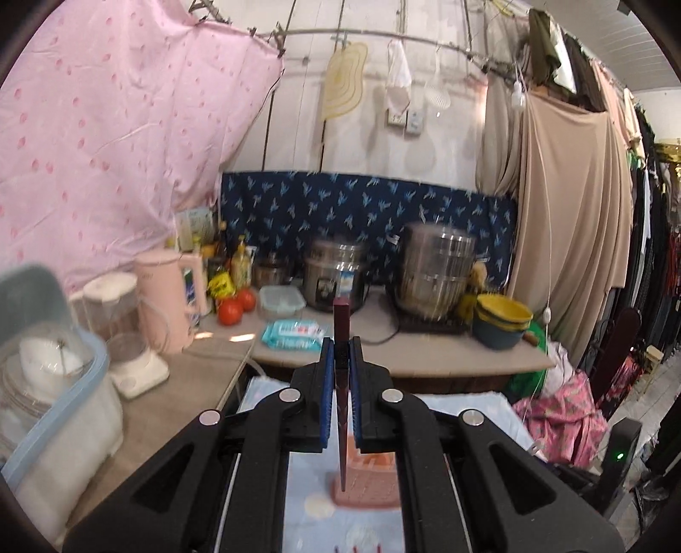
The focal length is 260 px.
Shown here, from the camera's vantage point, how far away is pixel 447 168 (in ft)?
3.876

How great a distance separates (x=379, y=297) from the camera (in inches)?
46.61

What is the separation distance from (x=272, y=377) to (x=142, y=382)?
0.370 metres

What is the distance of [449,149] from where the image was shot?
3.773 ft

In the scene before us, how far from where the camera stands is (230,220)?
3.828ft

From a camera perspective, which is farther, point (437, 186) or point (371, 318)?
point (437, 186)

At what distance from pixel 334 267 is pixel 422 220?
0.510m

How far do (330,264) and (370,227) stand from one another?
1.134 feet

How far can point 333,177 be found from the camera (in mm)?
1091

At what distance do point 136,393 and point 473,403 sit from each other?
81.2cm

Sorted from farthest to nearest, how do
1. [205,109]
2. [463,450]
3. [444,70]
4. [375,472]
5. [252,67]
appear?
[444,70] → [252,67] → [205,109] → [375,472] → [463,450]

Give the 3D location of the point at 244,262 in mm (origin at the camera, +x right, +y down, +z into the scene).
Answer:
(-399, -55, 1024)

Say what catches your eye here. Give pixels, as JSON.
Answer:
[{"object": "pink dotted sheet", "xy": [107, 149]}]

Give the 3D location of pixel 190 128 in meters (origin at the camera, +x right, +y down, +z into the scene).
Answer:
(-0.560, -0.546, 0.738)

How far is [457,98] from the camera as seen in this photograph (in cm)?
105.7

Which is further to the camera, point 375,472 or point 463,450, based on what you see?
point 375,472

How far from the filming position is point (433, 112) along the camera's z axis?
3.583 ft

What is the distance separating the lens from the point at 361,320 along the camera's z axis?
0.948 m
